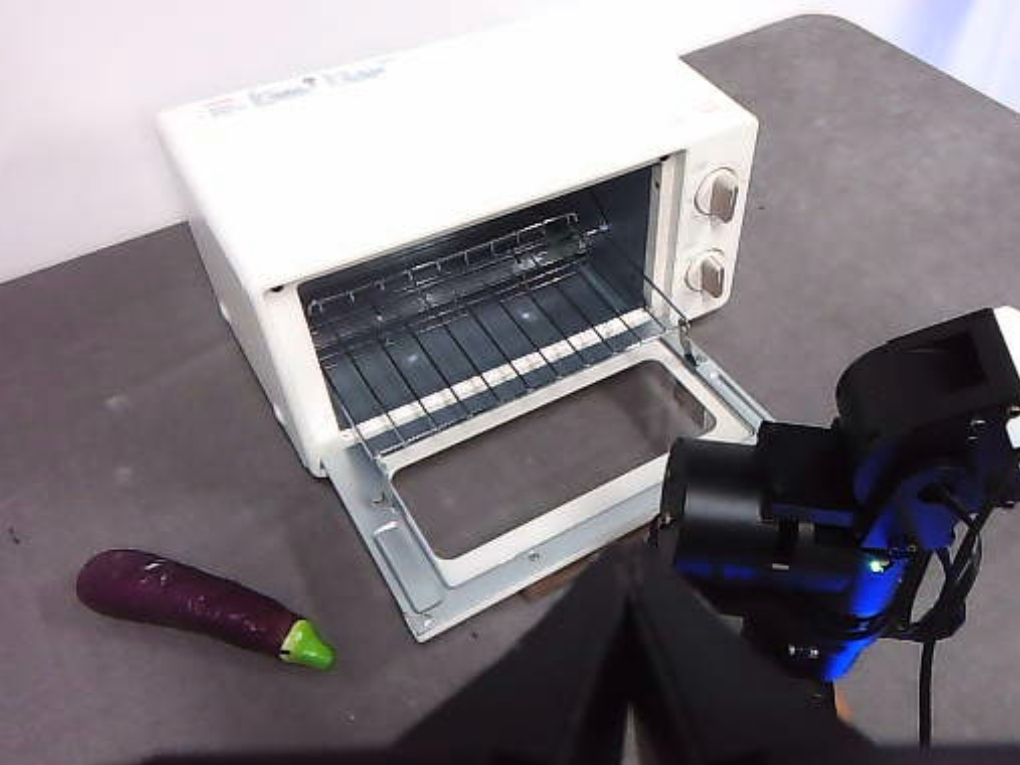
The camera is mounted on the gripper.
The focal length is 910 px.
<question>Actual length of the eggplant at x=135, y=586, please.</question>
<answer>152 mm</answer>
